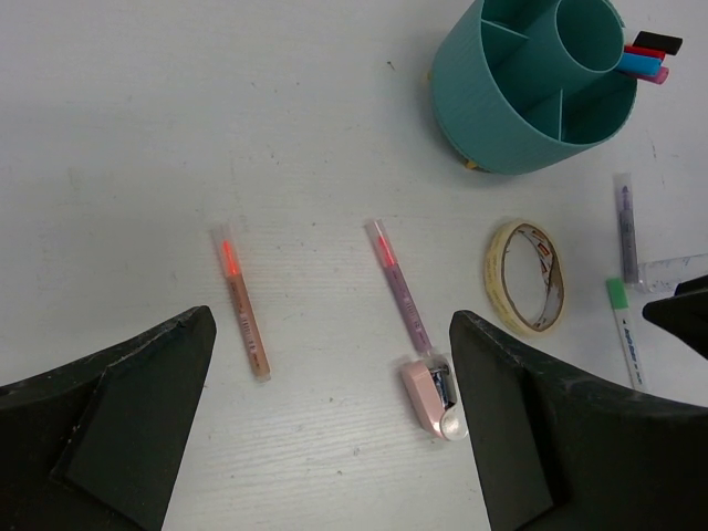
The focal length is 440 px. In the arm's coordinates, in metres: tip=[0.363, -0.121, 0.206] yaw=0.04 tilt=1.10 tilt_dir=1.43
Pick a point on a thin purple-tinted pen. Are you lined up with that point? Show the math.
Thin purple-tinted pen: pixel (374, 227)
Going straight down, the gripper lands at: (258, 334)
Offset right in the image ≈ 0.092 m
Offset up in the image ≈ 0.088 m
Image right, in the arm's axes = (cos(yaw), sin(yaw)) = (cos(0.04), sin(0.04)) = (0.999, 0.040)
Image up, in the arm's axes = (-sin(yaw), cos(yaw)) = (-0.040, 0.999)
Move = offset right * image right + offset up * image up = 0.092 * (0.999, 0.040) + 0.088 * (-0.040, 0.999) = (0.088, 0.092) m
Goal = tip + move = (0.363, -0.121) + (0.088, 0.092) = (0.451, -0.029) m
Distance to move = sqrt(0.088^2 + 0.092^2) = 0.127 m
Lined up (within 0.02 m)? 0.127 >= 0.02, so no
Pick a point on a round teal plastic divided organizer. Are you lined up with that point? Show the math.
Round teal plastic divided organizer: pixel (529, 93)
Going straight down, the gripper lands at: (258, 334)
Offset right in the image ≈ 0.190 m
Offset up in the image ≈ 0.185 m
Image right, in the arm's axes = (cos(yaw), sin(yaw)) = (cos(0.04), sin(0.04)) = (0.999, 0.040)
Image up, in the arm's axes = (-sin(yaw), cos(yaw)) = (-0.040, 0.999)
Move = offset right * image right + offset up * image up = 0.190 * (0.999, 0.040) + 0.185 * (-0.040, 0.999) = (0.182, 0.192) m
Goal = tip + move = (0.363, -0.121) + (0.182, 0.192) = (0.545, 0.071) m
Distance to move = sqrt(0.182^2 + 0.192^2) = 0.265 m
Lined up (within 0.02 m)? 0.265 >= 0.02, so no
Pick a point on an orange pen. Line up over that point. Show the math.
Orange pen: pixel (222, 232)
Going straight down, the gripper lands at: (258, 334)
Offset right in the image ≈ -0.028 m
Offset up in the image ≈ 0.075 m
Image right, in the arm's axes = (cos(yaw), sin(yaw)) = (cos(0.04), sin(0.04)) = (0.999, 0.040)
Image up, in the arm's axes = (-sin(yaw), cos(yaw)) = (-0.040, 0.999)
Move = offset right * image right + offset up * image up = -0.028 * (0.999, 0.040) + 0.075 * (-0.040, 0.999) = (-0.031, 0.074) m
Goal = tip + move = (0.363, -0.121) + (-0.031, 0.074) = (0.332, -0.047) m
Distance to move = sqrt((-0.031)^2 + 0.074^2) = 0.080 m
Lined up before moving (within 0.02 m)? 0.080 >= 0.02, so no
